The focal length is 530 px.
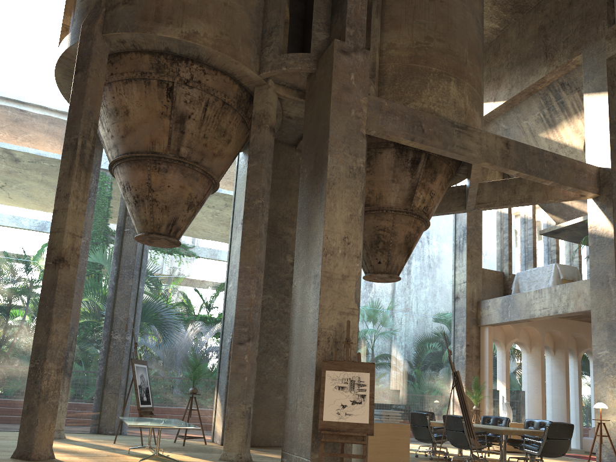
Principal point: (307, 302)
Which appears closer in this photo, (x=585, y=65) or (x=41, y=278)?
(x=585, y=65)

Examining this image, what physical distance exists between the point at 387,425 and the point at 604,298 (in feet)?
20.1

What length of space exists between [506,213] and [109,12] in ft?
39.8

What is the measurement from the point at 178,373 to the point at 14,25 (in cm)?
2694

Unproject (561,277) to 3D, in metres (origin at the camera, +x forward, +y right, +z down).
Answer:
(13.36, 6.41, -0.63)

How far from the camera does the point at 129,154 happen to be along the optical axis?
29.5 feet

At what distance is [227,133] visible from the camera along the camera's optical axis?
9455 mm

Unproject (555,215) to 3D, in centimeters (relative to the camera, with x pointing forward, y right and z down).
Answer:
(1544, 723, -255)

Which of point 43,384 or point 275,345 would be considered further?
point 275,345

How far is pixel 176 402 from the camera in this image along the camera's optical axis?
39348 mm

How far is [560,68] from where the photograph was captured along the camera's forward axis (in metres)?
13.0

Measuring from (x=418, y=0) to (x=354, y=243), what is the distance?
5.84m

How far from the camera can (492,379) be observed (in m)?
14.6

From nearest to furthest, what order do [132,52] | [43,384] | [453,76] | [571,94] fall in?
[43,384]
[132,52]
[453,76]
[571,94]

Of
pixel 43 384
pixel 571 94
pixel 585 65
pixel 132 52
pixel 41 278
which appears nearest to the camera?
pixel 43 384

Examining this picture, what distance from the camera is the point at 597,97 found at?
11.8 metres

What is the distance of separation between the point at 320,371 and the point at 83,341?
40650 millimetres

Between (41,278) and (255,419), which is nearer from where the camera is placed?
(255,419)

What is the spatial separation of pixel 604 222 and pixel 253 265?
7710 mm

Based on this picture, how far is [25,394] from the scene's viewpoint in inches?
283

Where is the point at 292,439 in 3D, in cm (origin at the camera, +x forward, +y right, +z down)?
(765, -22, 198)

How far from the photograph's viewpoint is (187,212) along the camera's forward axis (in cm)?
951

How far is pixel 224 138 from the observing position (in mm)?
9442
